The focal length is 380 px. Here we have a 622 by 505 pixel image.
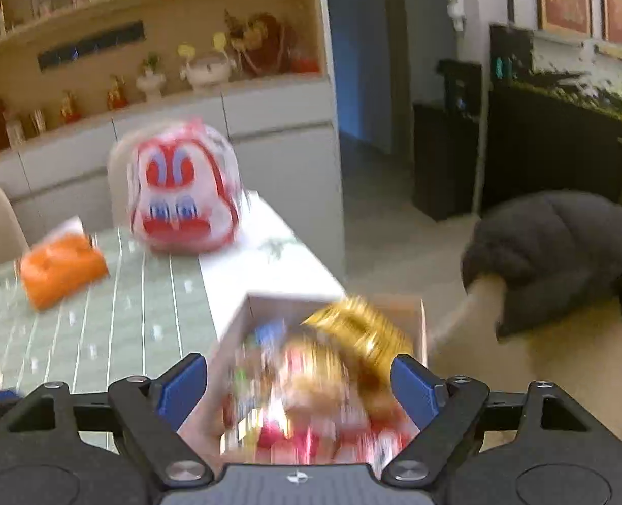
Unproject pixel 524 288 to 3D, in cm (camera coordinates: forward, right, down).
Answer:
(51.0, 32.5, 5.0)

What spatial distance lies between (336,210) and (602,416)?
1374mm

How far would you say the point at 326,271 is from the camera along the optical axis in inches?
21.21

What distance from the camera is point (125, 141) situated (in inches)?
46.01

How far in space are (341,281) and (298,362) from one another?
1.546 m

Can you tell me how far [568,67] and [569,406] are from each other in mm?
2154

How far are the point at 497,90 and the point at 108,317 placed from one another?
7.020ft

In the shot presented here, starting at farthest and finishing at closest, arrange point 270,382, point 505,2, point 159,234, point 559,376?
1. point 505,2
2. point 159,234
3. point 559,376
4. point 270,382

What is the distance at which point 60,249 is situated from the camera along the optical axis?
542 mm

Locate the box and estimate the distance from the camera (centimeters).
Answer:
(237, 329), 38.3 centimeters

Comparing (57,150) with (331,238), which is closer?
(57,150)

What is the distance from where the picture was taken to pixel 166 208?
58.6 cm

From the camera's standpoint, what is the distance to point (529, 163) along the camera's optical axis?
177.1cm

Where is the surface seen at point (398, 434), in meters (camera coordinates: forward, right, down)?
(0.303, 0.079, 0.160)

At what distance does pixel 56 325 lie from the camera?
0.485 meters

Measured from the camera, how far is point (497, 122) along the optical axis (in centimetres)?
190.3

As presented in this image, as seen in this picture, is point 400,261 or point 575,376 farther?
point 400,261

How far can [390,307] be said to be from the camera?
0.396 meters
